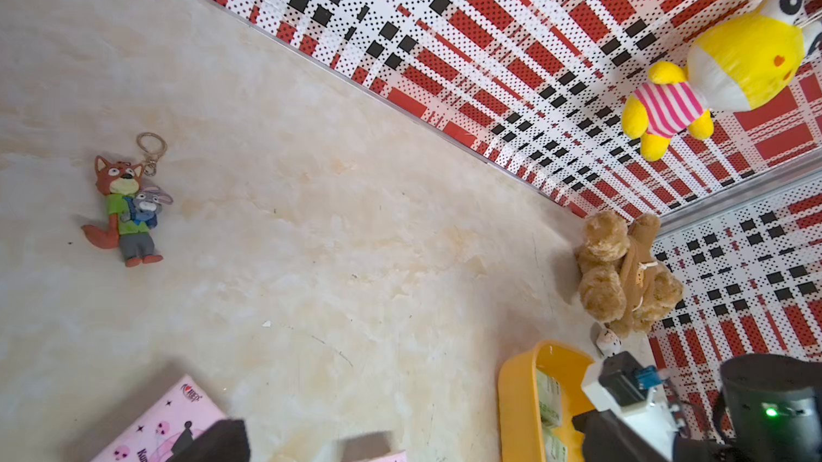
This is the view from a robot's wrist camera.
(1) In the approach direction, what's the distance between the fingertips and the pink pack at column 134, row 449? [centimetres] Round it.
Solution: About 7 centimetres.
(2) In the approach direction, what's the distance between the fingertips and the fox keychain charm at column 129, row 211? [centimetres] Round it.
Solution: About 18 centimetres.
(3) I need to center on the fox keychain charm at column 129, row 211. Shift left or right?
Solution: I'm going with left.
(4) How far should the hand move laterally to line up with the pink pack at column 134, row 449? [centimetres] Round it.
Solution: Close to 16 centimetres left.
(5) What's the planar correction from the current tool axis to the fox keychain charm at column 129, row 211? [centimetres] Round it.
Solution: Shift 21 centimetres left and 2 centimetres down.
